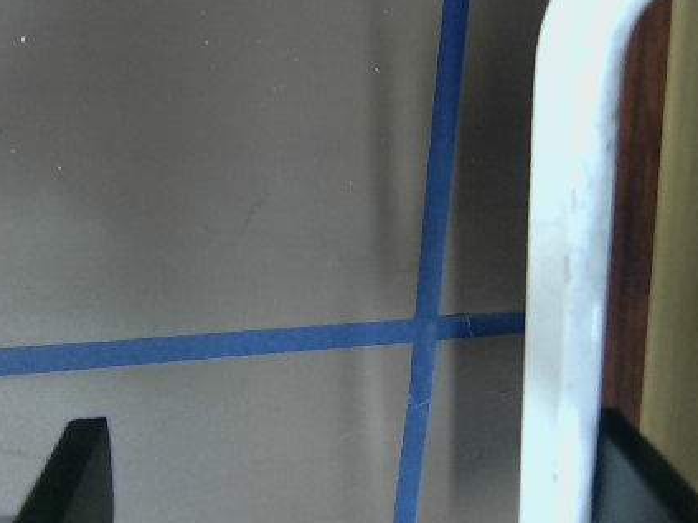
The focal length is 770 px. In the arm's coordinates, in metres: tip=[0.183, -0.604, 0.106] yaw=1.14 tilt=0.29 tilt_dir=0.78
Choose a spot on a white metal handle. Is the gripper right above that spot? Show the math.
White metal handle: at (571, 254)
Going straight down, the gripper lands at: (229, 257)
Error right in the image ≈ 0.026 m
Error up in the image ≈ 0.049 m
Image right, in the arm's axes = (cos(yaw), sin(yaw)) = (cos(1.14), sin(1.14)) = (0.418, 0.909)
Image up, in the arm's axes = (-sin(yaw), cos(yaw)) = (-0.909, 0.418)
Move = error right · image right + error up · image up = 0.026 · (0.418, 0.909) + 0.049 · (-0.909, 0.418) = (-0.034, 0.044) m
Goal = tip + move = (0.183, -0.604) + (-0.034, 0.044) = (0.149, -0.560) m
Length of the move = √((-0.034)² + 0.044²) = 0.056 m
Lined up (within 0.02 m)? 0.056 ≥ 0.02, so no
